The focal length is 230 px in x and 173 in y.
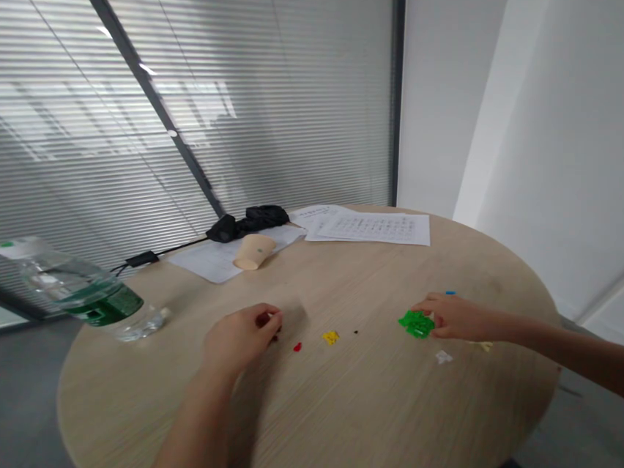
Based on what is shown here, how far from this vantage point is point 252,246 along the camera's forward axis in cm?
55.3

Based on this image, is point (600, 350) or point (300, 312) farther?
point (300, 312)

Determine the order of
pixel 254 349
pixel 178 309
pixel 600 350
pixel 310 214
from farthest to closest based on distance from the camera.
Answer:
pixel 310 214 > pixel 178 309 > pixel 254 349 > pixel 600 350

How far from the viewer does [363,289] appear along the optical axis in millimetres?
428

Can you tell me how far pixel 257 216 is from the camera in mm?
711

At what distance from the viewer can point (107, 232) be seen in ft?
4.55

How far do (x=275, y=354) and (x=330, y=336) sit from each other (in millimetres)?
80

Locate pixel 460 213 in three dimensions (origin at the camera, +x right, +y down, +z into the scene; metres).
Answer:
(0.747, -0.138, 1.073)

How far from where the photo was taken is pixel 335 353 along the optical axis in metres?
0.31

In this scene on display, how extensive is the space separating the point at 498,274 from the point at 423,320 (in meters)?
0.22

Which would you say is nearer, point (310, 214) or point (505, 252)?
point (505, 252)

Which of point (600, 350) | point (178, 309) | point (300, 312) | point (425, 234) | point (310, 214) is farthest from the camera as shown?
point (310, 214)

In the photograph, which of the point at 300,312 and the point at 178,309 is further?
the point at 178,309

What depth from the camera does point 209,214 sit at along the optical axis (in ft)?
4.77

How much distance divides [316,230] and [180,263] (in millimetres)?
340

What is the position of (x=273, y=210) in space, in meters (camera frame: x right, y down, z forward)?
(-0.108, -0.091, 0.730)

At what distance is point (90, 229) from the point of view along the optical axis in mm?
1401

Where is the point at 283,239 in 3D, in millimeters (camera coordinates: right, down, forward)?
(-70, 21, 653)

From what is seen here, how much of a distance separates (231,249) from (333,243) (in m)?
0.27

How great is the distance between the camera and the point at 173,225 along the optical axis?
1.42 meters

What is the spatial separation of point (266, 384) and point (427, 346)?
0.22m

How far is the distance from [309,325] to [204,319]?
0.18m

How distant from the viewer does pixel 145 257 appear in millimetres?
616
